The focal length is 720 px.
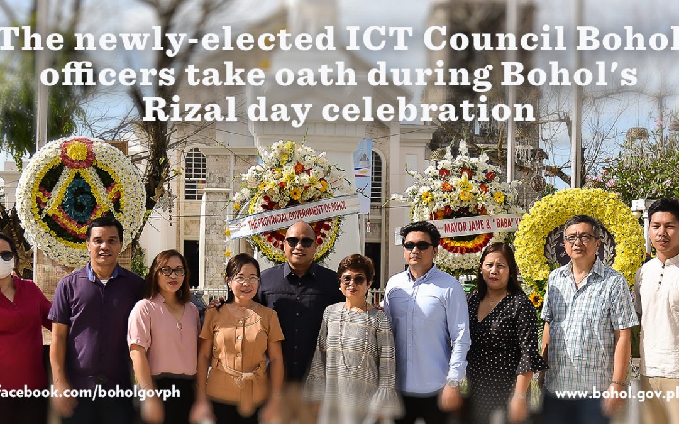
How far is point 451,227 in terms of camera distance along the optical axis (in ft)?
22.0

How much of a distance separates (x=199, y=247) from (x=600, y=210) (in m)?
14.6

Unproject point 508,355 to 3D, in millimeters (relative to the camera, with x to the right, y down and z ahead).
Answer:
(982, 834, 4199)

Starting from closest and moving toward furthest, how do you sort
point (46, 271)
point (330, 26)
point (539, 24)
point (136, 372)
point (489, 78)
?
point (136, 372) → point (46, 271) → point (330, 26) → point (539, 24) → point (489, 78)

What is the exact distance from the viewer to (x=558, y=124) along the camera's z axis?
49.5ft

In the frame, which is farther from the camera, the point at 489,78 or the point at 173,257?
the point at 489,78

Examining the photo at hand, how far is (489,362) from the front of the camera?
422 cm

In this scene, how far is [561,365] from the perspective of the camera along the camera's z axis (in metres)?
4.23

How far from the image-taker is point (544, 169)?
15.3 metres

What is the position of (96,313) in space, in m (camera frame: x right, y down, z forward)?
(-1.40, 0.59, 4.15)

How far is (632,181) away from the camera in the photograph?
1312 centimetres

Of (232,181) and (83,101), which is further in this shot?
(232,181)

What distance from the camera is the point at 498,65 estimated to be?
16141 mm

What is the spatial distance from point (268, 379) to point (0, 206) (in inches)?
338

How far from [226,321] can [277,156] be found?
8.98ft

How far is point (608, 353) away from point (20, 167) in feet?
32.9

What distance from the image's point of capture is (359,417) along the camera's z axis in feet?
13.6

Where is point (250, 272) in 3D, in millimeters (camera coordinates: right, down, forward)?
(-512, 351, 4156)

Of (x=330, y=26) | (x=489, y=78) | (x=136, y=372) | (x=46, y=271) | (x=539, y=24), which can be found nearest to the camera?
(x=136, y=372)

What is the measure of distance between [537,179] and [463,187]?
827 centimetres

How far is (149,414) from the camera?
406cm

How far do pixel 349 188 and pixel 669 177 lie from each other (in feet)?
26.4

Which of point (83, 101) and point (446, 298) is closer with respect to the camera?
point (446, 298)
